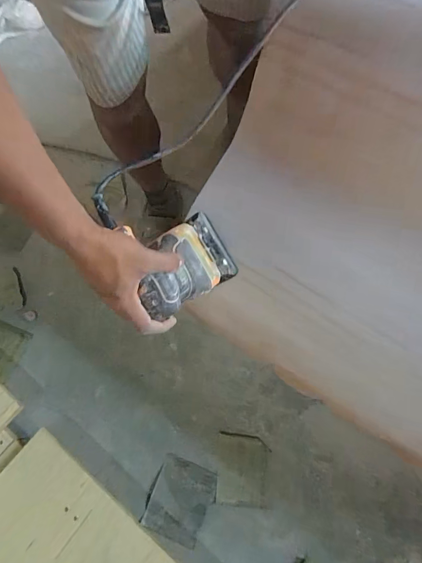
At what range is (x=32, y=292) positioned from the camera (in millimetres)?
866

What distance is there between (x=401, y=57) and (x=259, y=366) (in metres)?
0.606

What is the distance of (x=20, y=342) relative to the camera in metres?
0.820

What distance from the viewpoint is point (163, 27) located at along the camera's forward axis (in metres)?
0.514

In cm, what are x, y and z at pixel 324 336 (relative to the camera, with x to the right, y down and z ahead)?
(15.3, 7.4, 46.9)

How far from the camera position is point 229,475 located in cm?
71.5

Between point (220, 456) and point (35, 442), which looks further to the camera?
point (220, 456)

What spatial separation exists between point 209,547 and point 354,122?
2.500 feet

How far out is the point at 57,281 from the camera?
875mm

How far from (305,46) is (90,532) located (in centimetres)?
81.3

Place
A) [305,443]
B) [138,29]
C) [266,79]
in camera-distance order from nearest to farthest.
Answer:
[266,79]
[138,29]
[305,443]

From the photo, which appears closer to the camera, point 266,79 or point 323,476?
point 266,79

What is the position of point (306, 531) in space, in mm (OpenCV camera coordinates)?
(187, 489, 677)

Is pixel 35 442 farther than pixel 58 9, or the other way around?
pixel 35 442

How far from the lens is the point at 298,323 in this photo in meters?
0.485

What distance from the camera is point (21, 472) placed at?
62.9cm

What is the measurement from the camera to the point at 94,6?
42.8cm

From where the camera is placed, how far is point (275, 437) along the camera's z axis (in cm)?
73.6

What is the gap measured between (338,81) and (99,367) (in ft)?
2.339

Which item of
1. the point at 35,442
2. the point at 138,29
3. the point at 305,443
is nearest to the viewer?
the point at 138,29

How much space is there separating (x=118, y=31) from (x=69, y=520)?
2.558 ft

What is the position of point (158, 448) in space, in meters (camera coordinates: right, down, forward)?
(-0.111, 0.354, 0.734)

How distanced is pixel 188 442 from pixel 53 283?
0.506 m
